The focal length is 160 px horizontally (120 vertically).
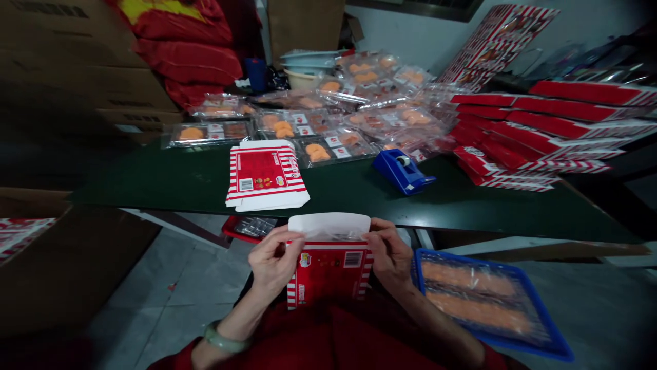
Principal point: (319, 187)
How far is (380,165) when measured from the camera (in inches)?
16.98

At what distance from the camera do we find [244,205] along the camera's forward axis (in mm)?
313

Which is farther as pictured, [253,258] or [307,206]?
[307,206]

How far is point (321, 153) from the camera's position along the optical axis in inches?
17.78

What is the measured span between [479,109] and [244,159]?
61.9 cm

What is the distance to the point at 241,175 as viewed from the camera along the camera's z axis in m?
0.363

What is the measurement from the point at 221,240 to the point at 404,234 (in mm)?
955

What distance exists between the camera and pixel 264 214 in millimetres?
346

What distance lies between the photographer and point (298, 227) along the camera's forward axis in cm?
24.8

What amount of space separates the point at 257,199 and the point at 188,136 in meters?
0.356

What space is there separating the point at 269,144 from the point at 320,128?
0.184 m

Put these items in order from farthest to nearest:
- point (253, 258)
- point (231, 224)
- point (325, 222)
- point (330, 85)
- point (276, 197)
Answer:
point (231, 224)
point (330, 85)
point (276, 197)
point (325, 222)
point (253, 258)

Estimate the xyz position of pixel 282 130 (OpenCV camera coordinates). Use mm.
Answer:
(-113, -229, 498)

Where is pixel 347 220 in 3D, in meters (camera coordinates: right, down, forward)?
(0.043, 0.068, 0.254)

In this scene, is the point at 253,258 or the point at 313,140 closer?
the point at 253,258

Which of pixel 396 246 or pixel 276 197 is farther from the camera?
pixel 276 197

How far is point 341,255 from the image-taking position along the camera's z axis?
23.7 cm

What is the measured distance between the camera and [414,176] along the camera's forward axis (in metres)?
0.368

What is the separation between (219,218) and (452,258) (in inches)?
52.76

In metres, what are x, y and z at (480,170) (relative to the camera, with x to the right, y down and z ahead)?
(0.410, -0.056, 0.413)

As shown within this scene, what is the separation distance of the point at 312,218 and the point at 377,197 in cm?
27.1

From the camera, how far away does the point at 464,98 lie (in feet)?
1.412

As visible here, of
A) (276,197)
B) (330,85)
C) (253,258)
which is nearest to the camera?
(253,258)
